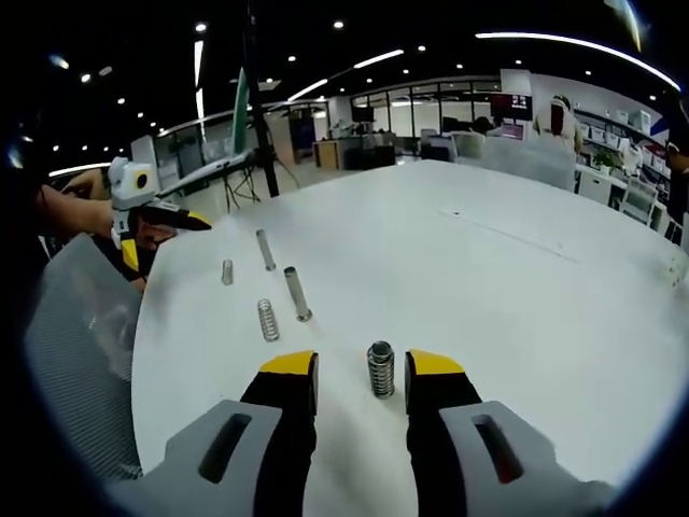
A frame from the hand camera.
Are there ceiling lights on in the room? Yes, several are on.
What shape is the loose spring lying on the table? A cylindrical coil
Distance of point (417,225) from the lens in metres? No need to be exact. 0.4m.
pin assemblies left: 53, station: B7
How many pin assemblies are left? 53 assemblies
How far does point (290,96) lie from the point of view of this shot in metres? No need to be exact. 4.8m.
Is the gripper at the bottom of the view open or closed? The gripper is open.
